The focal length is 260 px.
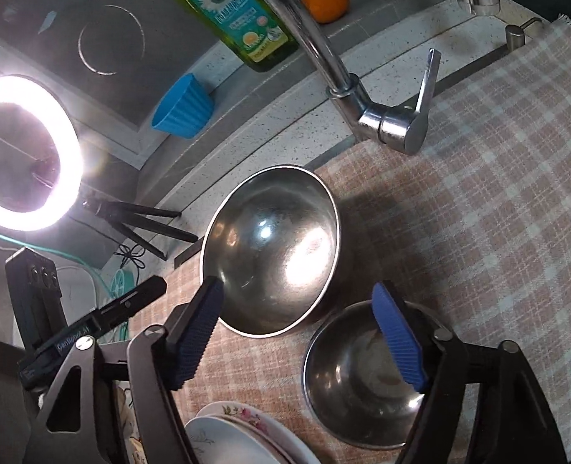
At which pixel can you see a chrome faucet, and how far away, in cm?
[377,118], 20.8 cm

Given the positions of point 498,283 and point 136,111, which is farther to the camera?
point 136,111

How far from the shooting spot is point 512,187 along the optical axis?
0.502 ft

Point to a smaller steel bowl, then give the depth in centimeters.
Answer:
(361, 373), 16.9 centimeters

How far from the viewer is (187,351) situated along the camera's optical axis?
7.5cm

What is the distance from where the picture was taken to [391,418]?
13.8cm

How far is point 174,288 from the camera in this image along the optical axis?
38.6 centimetres

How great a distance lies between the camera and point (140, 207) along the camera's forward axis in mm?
408

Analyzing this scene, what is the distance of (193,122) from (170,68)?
0.143 m

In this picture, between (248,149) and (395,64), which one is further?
(248,149)

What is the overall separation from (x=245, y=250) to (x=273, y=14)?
29.9 cm

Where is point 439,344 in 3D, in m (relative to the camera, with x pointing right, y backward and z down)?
(0.049, -0.067, 0.037)

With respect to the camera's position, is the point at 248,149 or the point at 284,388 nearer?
the point at 284,388

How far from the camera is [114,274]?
58.9 cm

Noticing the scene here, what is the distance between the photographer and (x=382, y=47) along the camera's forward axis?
0.935 feet

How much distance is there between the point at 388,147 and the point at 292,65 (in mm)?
189

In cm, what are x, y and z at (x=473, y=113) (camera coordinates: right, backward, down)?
(18.9, -18.6, -11.6)

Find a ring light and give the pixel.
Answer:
(18,152)

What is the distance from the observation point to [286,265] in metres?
0.234

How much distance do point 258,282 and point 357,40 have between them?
343mm
